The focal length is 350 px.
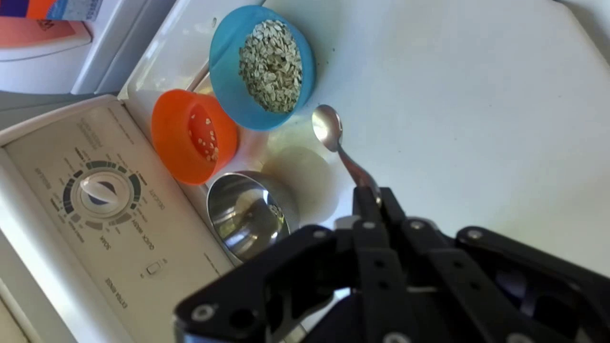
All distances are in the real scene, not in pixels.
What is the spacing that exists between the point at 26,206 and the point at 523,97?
1.792 feet

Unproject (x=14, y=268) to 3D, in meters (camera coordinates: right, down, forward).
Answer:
(-0.461, 0.150, 0.549)

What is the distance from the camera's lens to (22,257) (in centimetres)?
44.5

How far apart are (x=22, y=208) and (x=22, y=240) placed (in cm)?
4.0

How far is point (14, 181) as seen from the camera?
1.415ft

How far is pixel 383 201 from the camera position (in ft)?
0.497

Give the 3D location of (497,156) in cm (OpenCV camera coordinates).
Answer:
(16.4, -1.4, 30.4)

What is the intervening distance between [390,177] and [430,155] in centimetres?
4.7

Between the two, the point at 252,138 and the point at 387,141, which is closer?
the point at 387,141

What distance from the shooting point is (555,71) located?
266 millimetres

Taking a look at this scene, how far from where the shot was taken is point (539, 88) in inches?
10.82

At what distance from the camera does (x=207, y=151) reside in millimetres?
475

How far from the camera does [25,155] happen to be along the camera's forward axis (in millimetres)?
448

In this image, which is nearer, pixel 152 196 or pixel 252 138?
pixel 252 138

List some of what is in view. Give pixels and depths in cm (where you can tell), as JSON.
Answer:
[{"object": "silver spoon", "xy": [330, 130]}, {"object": "smaller orange bowl", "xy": [167, 138], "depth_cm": 46.6}, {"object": "silver bowl", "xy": [228, 221], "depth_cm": 42.4}]

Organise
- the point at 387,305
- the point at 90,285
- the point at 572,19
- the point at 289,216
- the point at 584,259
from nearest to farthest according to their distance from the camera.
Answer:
the point at 387,305 → the point at 572,19 → the point at 584,259 → the point at 289,216 → the point at 90,285

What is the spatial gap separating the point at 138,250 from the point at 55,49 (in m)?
0.314

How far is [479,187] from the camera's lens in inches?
12.56
